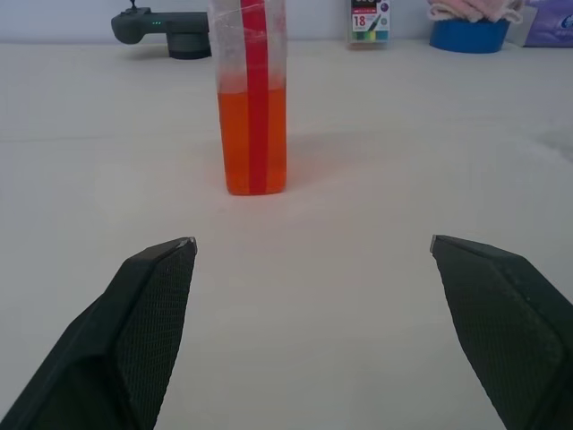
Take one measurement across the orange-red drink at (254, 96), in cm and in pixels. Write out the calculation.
Physical span ≈ 3.9 cm
Edges: (218, 98), (285, 95)
Span in the image = √((285 - 218)² + (98 - 95)²) = 67 px
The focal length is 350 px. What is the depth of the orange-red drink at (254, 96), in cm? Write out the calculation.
Distance = focal length × physical span / span in the image = 350 × 3.9 / 67 = 20.4 cm
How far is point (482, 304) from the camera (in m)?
0.077
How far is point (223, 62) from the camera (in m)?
0.194
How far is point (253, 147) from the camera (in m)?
0.220
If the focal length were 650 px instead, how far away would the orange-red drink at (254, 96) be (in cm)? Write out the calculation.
Distance = focal length × physical span / span in the image = 650 × 3.9 / 67 = 37.8 cm
